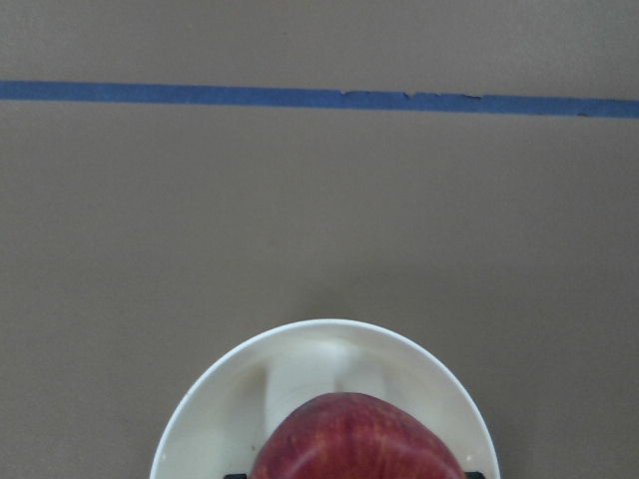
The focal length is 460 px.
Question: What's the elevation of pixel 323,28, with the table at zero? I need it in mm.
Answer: 0mm

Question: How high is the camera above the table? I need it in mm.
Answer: 217mm

